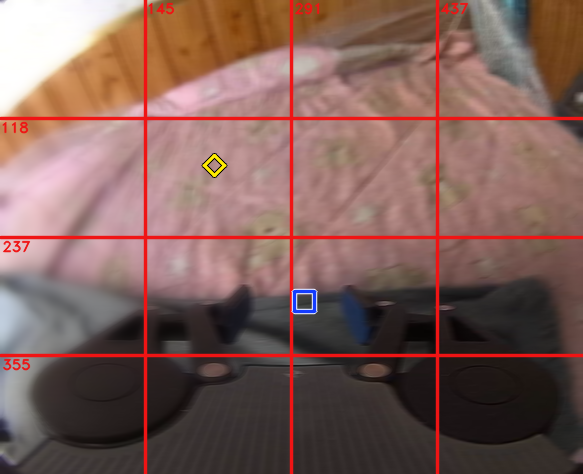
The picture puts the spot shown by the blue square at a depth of 19 cm.
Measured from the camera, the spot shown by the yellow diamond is 30 cm away.
